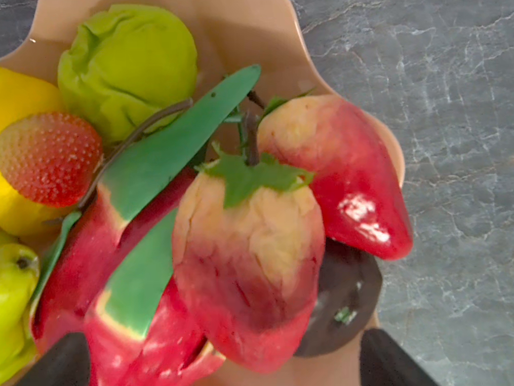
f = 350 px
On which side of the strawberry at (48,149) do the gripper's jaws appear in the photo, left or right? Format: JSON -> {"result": "right"}
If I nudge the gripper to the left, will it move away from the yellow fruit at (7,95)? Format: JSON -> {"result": false}
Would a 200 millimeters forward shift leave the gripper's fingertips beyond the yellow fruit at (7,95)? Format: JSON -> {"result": true}
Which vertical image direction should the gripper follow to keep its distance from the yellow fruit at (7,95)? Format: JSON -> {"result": "down"}
